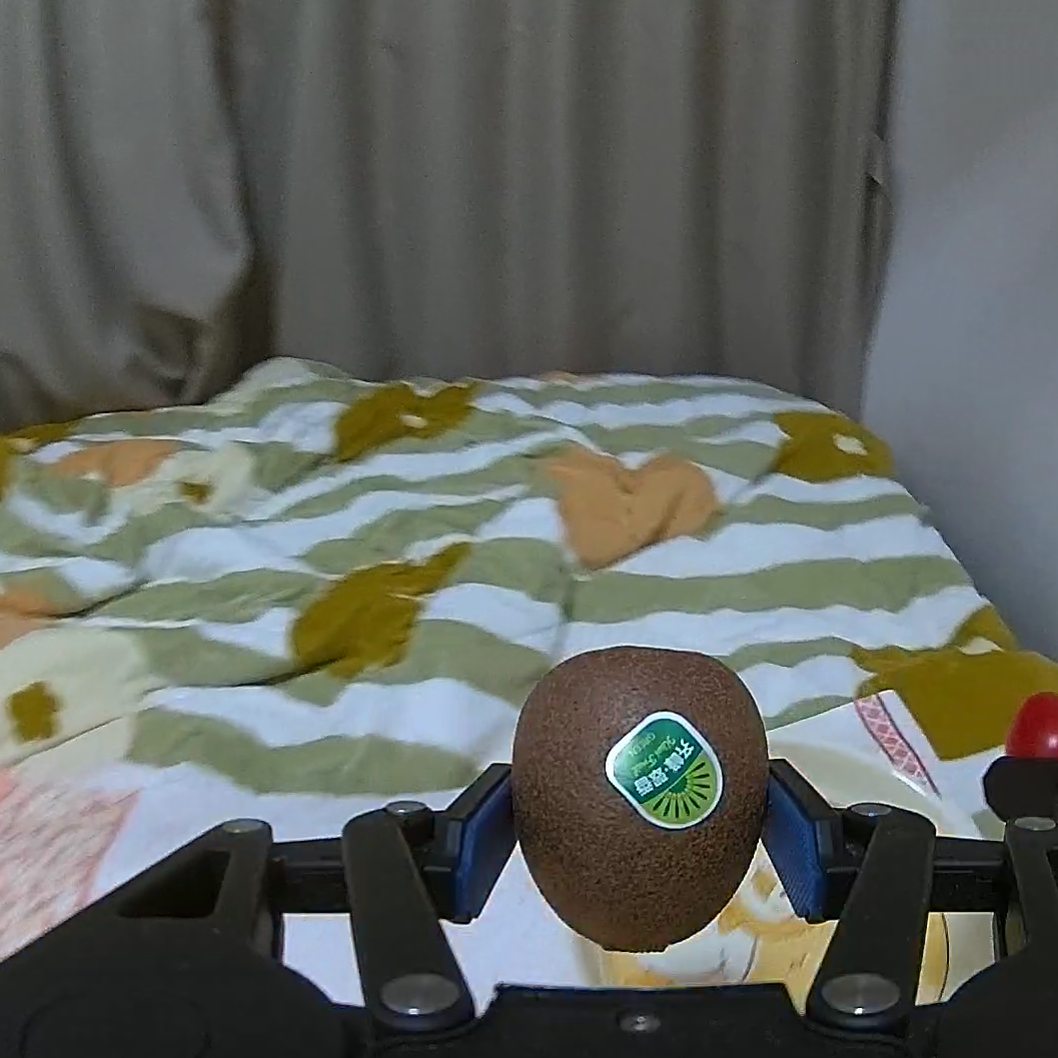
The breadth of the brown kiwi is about 4.6 centimetres.
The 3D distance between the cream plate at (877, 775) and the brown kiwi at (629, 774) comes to 26.9 centimetres.
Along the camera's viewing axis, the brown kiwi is 12.7 centimetres out.
